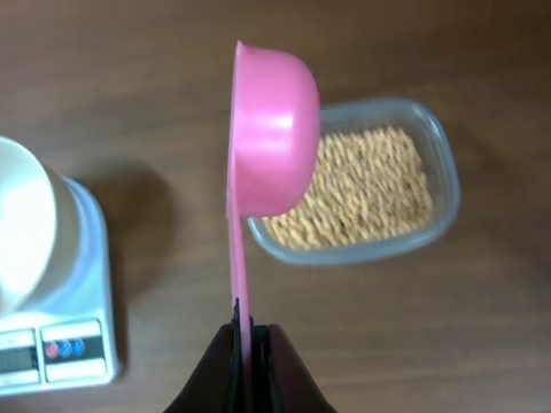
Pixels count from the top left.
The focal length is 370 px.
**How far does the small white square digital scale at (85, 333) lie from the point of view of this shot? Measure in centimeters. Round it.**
35 centimeters or so.

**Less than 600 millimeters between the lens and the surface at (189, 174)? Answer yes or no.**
Yes.

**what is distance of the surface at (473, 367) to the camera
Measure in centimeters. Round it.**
It's about 32 centimeters away.

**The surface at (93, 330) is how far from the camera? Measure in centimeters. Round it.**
It's 35 centimeters away.

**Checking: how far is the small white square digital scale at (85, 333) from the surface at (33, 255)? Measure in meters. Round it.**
About 0.09 meters.

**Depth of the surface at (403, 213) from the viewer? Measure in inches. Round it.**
Around 12 inches.

